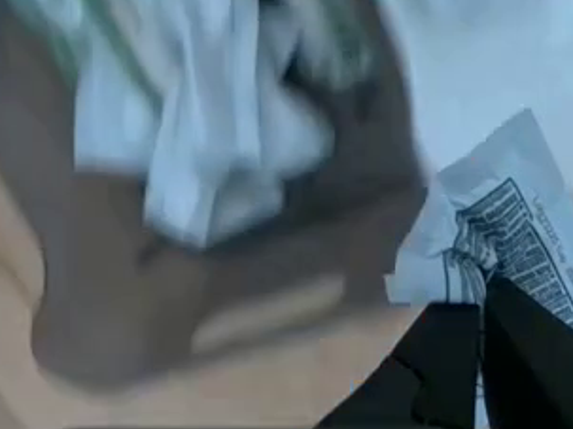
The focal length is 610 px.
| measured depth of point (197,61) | 23.5 cm. |
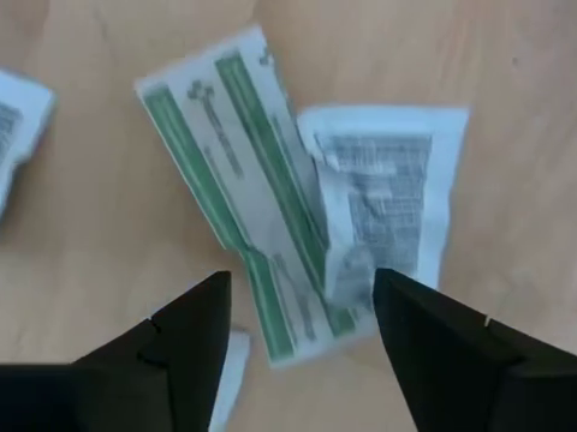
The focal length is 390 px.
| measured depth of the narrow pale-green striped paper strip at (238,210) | 10.9 cm. |
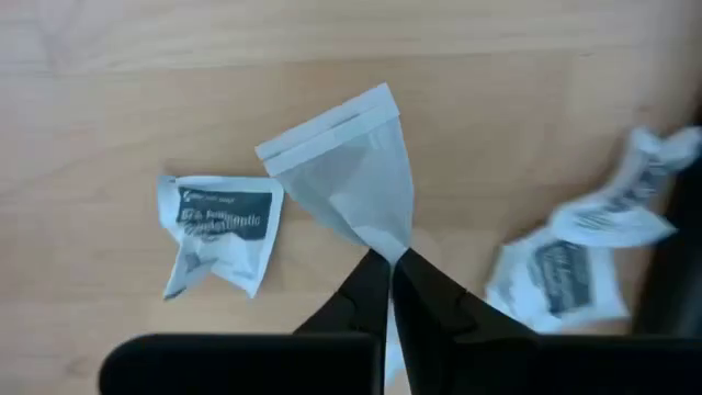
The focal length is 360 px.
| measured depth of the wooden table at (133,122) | 12.6 cm. |
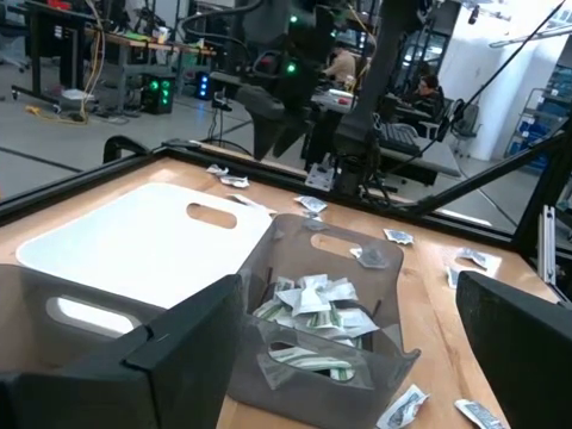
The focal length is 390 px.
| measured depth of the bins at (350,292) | 38.1 cm. |
